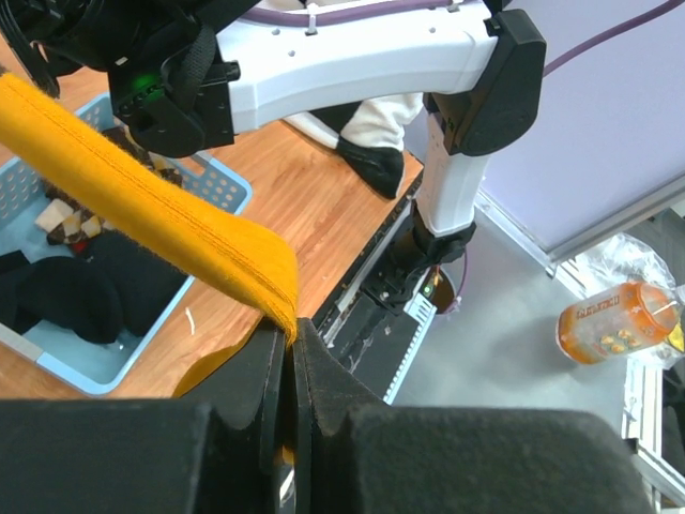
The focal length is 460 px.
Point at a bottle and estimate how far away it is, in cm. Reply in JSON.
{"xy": [615, 323], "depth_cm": 70.1}
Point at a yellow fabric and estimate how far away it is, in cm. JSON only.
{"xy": [262, 283], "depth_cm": 13.9}
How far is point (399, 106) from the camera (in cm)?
72.1
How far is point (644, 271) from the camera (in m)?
0.791
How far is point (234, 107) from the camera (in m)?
0.285
